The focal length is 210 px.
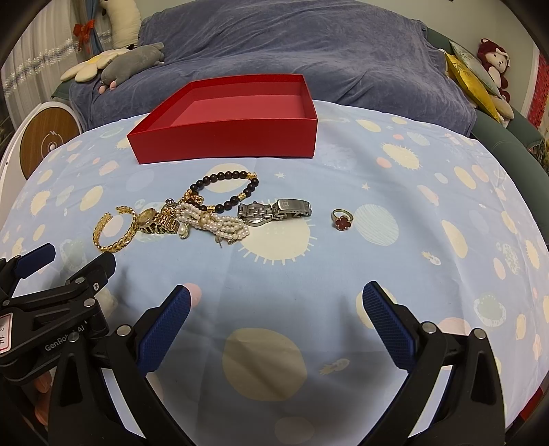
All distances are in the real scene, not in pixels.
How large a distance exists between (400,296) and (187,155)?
27.0 centimetres

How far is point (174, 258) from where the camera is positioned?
15.8cm

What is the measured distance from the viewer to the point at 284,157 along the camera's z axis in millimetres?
240

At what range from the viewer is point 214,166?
23.3 cm

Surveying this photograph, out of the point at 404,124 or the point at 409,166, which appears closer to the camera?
the point at 409,166

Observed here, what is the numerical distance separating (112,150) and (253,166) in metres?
0.282

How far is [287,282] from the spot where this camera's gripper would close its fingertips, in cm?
2.1

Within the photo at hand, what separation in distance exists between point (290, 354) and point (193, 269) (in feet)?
0.311

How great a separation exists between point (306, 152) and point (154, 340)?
0.226m

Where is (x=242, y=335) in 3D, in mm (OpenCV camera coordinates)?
(-21, 74, 123)

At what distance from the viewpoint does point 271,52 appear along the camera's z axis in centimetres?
80.1

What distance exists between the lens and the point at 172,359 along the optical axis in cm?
10.8

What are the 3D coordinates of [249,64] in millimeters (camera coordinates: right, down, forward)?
(-103, -639, 676)

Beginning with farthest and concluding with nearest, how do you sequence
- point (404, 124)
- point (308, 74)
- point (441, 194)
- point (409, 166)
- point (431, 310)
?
point (308, 74) → point (404, 124) → point (409, 166) → point (441, 194) → point (431, 310)

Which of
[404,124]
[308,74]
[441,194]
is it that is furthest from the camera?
[308,74]

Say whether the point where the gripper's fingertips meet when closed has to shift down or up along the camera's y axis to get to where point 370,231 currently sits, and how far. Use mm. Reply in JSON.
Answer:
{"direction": "up", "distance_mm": 28}

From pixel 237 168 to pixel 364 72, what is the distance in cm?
83.8

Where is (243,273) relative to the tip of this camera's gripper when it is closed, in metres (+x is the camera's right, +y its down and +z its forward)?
(-0.024, 0.001, 0.023)

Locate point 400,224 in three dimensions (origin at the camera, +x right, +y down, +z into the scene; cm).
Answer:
(12.3, 0.1, 18.0)

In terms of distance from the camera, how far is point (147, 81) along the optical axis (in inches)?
27.09

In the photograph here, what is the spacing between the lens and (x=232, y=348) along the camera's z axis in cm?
11.7

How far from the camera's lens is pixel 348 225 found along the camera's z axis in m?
0.175

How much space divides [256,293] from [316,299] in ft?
0.138

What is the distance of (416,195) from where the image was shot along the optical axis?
204mm

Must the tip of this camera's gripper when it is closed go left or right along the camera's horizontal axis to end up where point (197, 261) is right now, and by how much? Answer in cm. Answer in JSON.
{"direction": "left", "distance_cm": 6.3}

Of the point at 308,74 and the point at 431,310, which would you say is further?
the point at 308,74

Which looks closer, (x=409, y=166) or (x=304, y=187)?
(x=304, y=187)
